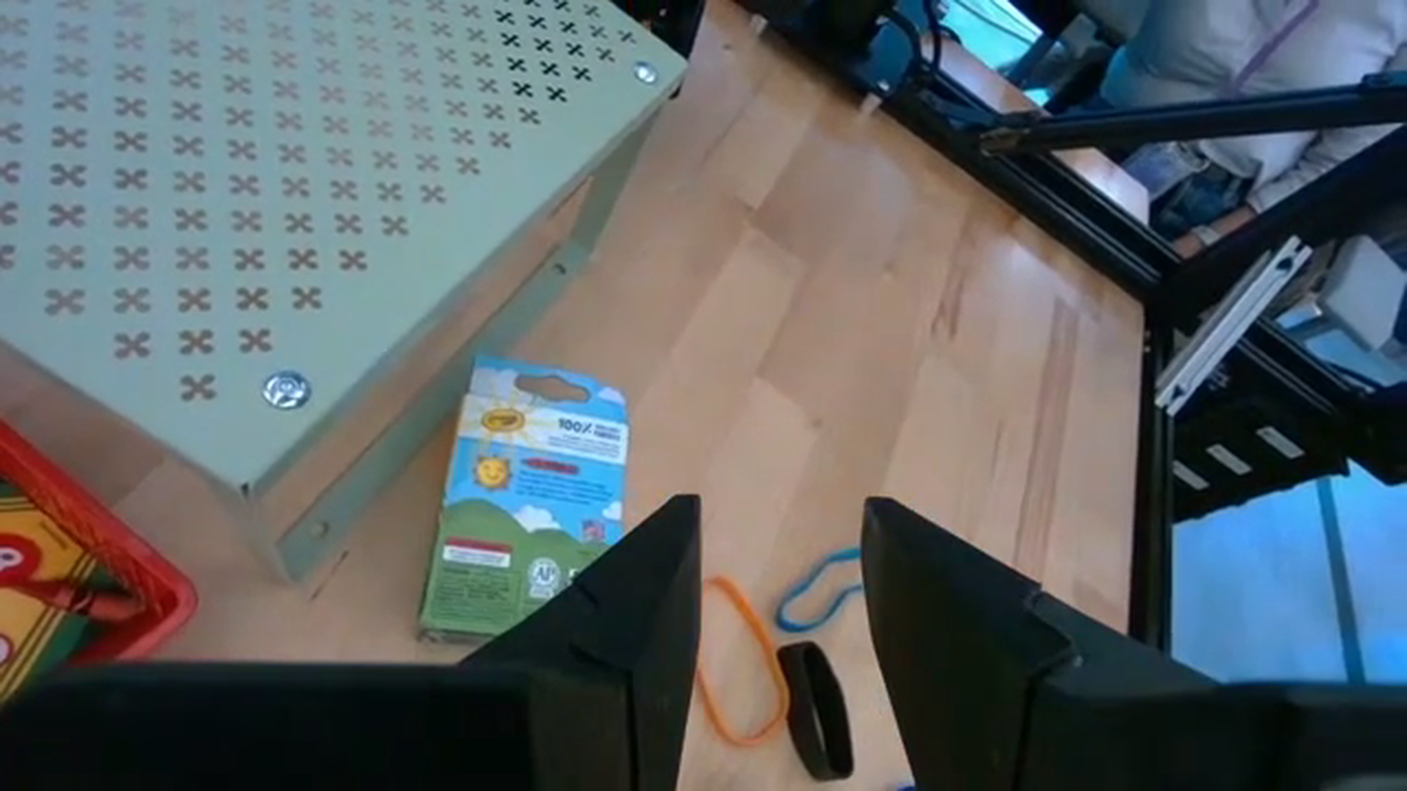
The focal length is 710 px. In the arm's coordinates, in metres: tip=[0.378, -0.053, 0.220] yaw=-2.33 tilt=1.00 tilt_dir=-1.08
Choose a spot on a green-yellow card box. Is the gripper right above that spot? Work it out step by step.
Green-yellow card box: at (524, 495)
Where the gripper would land: (492, 727)
Offset right in the picture ≈ -0.007 m, ignoring height (the point only appears right of the landing spot because of the viewpoint)
Offset up in the picture ≈ 0.082 m
Picture right, in the arm's axes = (cos(yaw), sin(yaw)) = (cos(-2.33), sin(-2.33)) = (-0.688, -0.725)
Picture up, in the arm's axes = (-sin(yaw), cos(yaw)) = (0.725, -0.688)
Move = offset right × picture right + offset up × picture up = -0.007 × (-0.688, -0.725) + 0.082 × (0.725, -0.688) = (0.064, -0.051) m
New position = tip + move = (0.378, -0.053) + (0.064, -0.051) = (0.442, -0.104) m
Length of the move = √(0.064² + (-0.051)²) = 0.082 m
Lined up (within 0.02 m)? 0.082 ≥ 0.02, so no
